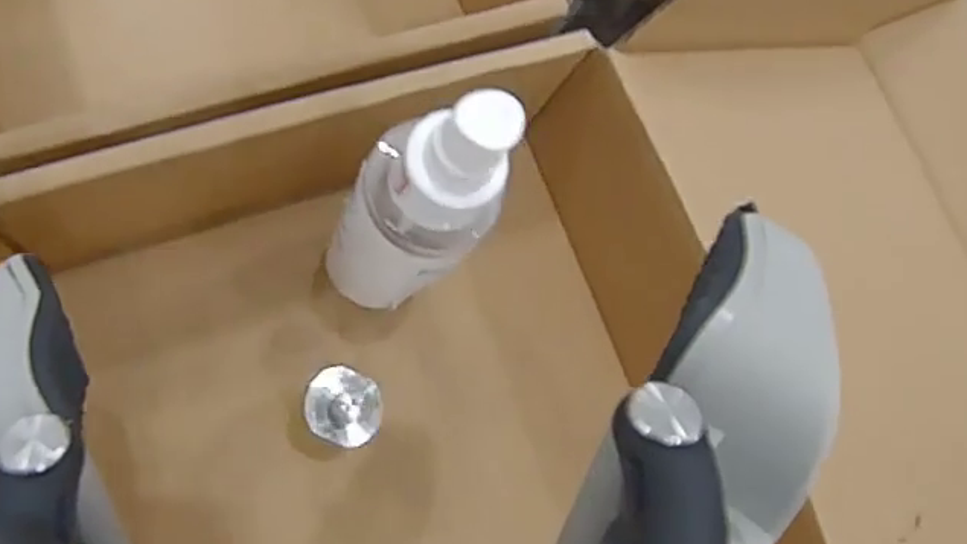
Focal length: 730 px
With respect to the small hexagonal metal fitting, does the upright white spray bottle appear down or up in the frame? up
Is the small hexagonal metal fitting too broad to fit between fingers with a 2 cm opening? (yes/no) yes
